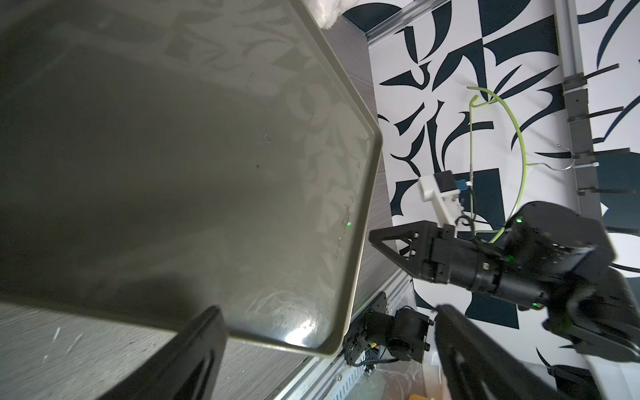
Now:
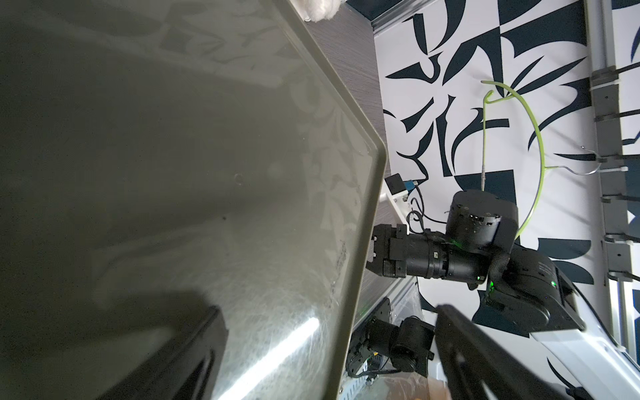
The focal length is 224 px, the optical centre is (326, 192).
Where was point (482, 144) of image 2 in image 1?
[469, 145]
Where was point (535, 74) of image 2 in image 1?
[515, 81]
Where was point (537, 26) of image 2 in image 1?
[515, 38]
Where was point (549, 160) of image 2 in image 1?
[530, 158]
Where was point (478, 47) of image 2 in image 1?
[463, 56]
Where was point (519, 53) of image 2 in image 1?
[500, 62]
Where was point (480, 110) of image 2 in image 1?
[467, 114]
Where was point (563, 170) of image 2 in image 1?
[542, 167]
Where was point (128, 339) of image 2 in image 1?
[197, 237]
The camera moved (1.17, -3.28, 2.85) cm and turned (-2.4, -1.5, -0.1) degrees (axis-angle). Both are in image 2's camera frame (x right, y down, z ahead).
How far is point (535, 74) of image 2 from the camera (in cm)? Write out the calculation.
Match in image 1: (515, 81)
Lens distortion: small, but non-square pixels can throw off triangulation
Depth by eye ~ 51.5 cm
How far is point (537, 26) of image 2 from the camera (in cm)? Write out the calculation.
Match in image 1: (515, 38)
Lens distortion: small, but non-square pixels can throw off triangulation
Depth by eye ~ 50.2 cm
